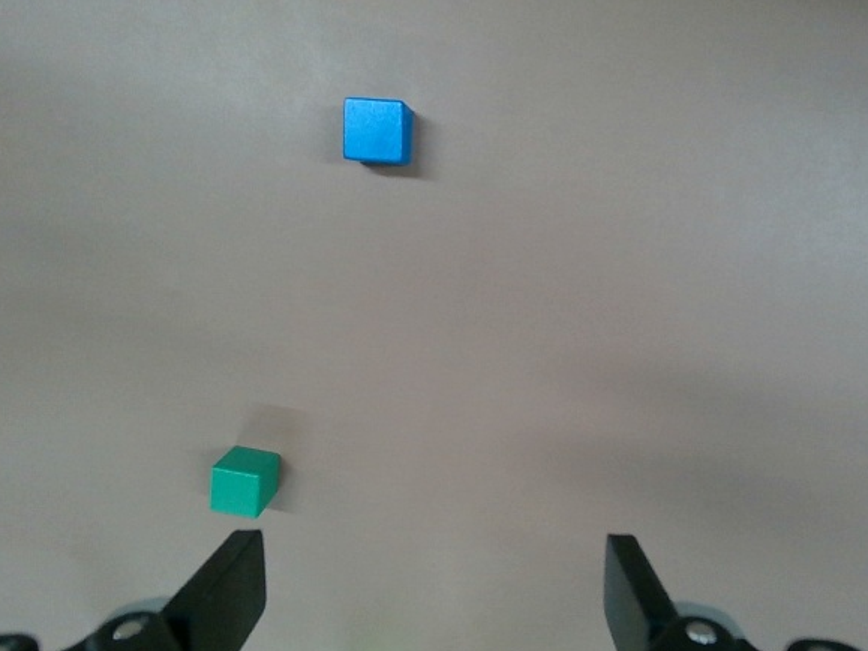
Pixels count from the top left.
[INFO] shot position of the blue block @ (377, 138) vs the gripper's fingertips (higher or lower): higher
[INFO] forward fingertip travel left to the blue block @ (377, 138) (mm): 343
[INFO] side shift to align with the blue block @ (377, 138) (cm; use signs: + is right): -7.1
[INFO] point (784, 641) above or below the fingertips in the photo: below
